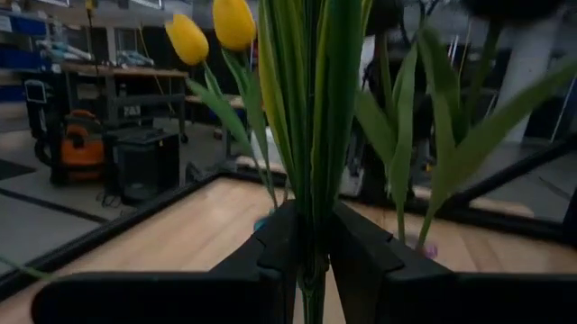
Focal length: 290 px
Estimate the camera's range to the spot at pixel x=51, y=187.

About 233.1 centimeters

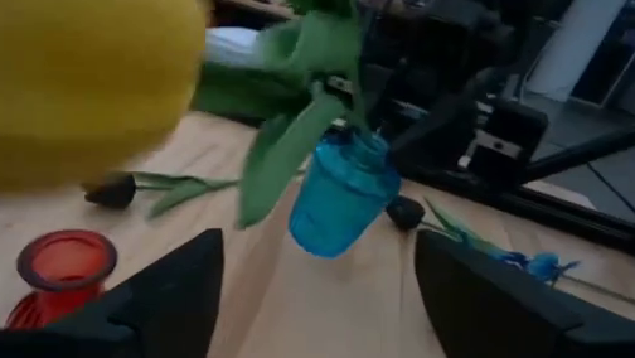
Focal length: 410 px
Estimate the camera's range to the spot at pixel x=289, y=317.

About 31.3 centimeters

